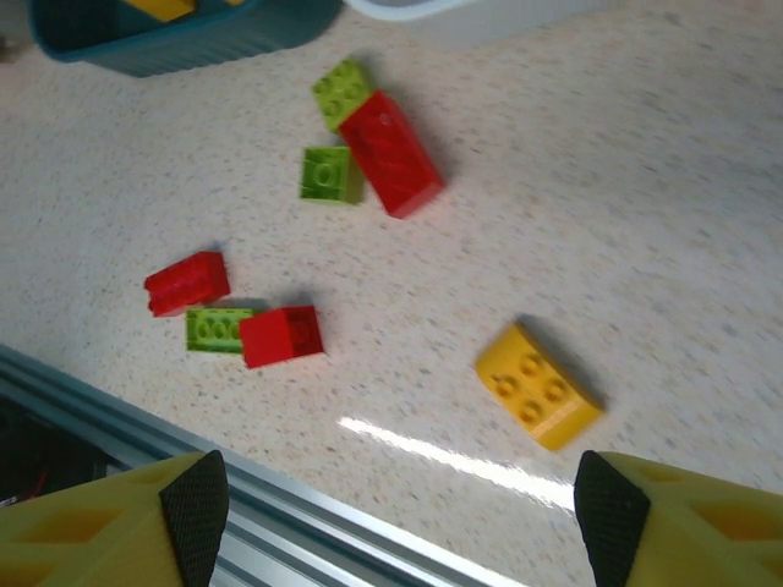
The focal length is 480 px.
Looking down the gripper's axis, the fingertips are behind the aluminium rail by 25.0 cm.
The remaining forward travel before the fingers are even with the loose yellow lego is 11.8 cm.
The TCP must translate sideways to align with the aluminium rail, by 23.5 cm left.
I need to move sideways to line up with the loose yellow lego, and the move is 6.7 cm right.
